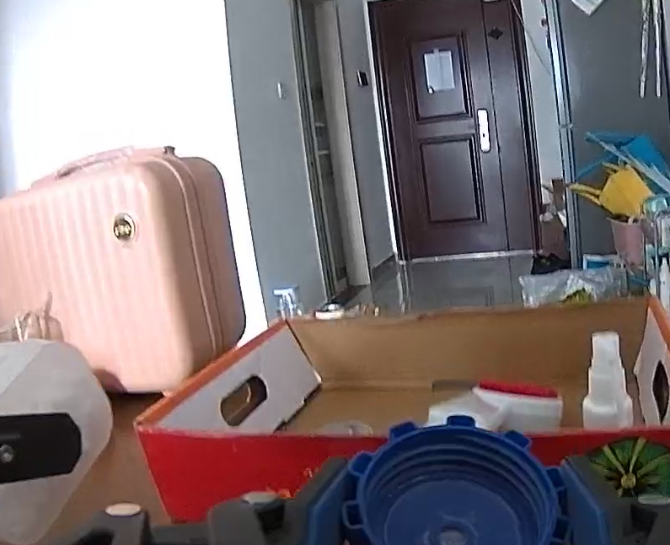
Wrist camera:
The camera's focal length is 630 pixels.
1. Distance of point <230, 62> from the lens? Give it in millimeters.
Approximately 2842 mm
2. Would you say point <216, 193> sits under 1000 mm away from the camera?
Yep
3. Based on this photo, what's the distance between point <610, 413> and point <230, 62>? Give it in millimeters.
Approximately 2833 mm
4. Point <216, 193> and point <552, 130>: distance? Give it in millimeters.
Approximately 4237 mm
5. Work out which of point <26, 308> and point <552, 130> is closer to the camera.
Point <26, 308>
